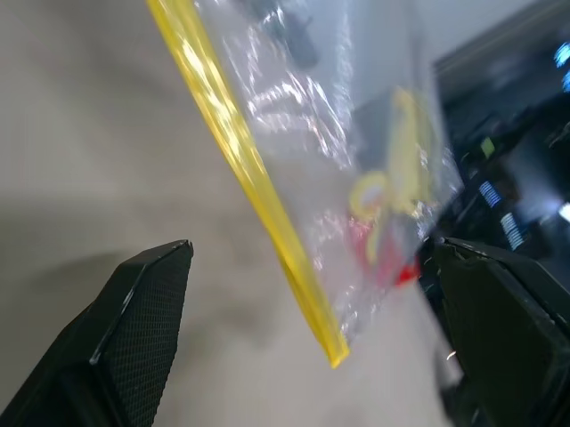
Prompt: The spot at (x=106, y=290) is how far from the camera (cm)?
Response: 6.9

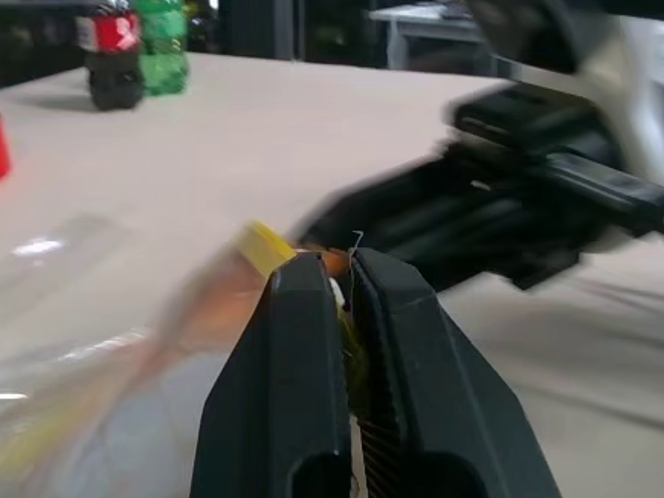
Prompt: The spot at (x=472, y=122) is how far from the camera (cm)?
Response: 20.0

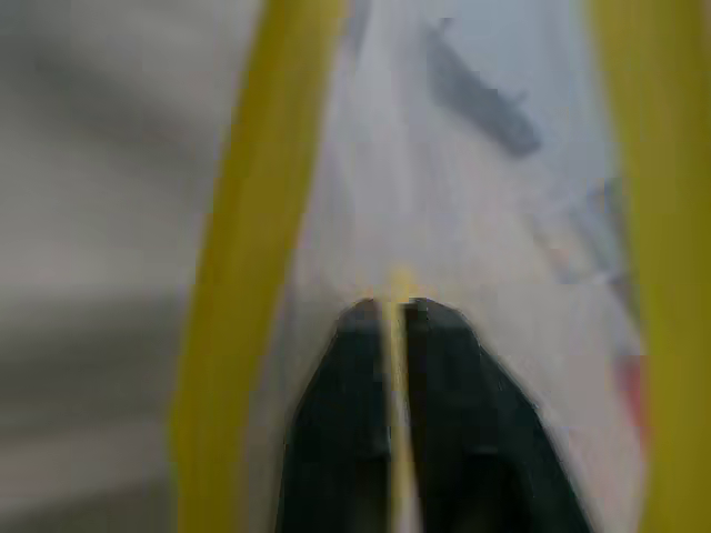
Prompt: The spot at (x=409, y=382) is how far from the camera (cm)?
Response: 7.2

